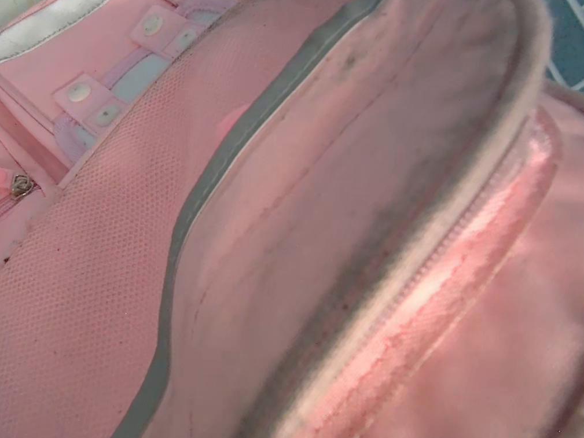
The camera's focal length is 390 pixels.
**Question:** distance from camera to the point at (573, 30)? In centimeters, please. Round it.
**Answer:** Approx. 52 centimeters

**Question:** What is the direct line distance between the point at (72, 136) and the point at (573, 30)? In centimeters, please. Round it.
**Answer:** Approx. 53 centimeters

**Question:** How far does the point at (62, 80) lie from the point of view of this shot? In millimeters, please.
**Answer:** Approx. 269 millimeters

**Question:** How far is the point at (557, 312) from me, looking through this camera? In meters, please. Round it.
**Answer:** Approx. 0.08 meters

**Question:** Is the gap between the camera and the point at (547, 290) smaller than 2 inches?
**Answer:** Nope

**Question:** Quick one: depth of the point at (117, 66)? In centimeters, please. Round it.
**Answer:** Approx. 29 centimeters

